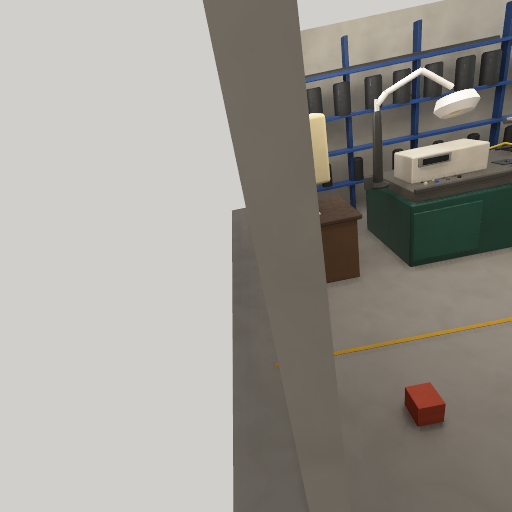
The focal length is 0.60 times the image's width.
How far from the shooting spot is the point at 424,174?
363.9 centimetres

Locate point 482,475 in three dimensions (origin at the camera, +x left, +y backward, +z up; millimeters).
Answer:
(-1292, -1793, -1252)

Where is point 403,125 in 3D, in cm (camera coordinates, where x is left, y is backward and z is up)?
(-266.8, -568.7, 236.1)

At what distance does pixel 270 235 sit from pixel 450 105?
146.67 inches

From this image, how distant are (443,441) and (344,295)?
1747mm

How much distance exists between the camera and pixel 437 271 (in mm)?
3650

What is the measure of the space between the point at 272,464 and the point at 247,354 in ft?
3.48

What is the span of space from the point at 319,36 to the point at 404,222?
345.2 centimetres

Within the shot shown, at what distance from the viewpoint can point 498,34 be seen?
17.012 feet

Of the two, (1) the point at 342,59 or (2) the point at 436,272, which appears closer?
(2) the point at 436,272

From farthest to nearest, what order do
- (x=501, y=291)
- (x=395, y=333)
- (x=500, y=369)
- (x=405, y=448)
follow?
1. (x=501, y=291)
2. (x=395, y=333)
3. (x=500, y=369)
4. (x=405, y=448)

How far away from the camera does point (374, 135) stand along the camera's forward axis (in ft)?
11.81

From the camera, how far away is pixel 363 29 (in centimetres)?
502.3

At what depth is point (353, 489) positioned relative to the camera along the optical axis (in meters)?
1.85

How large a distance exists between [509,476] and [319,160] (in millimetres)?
2885

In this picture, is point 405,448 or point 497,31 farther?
point 497,31

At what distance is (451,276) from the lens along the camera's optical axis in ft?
11.53

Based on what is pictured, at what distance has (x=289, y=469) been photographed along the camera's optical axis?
2.02 meters

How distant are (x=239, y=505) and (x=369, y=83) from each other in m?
5.39

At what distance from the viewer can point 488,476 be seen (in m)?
1.78

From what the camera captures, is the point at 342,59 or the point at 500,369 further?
the point at 342,59

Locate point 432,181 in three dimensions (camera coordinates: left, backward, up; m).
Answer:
(-2.057, -3.664, 0.868)

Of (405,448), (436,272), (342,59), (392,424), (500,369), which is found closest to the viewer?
(405,448)
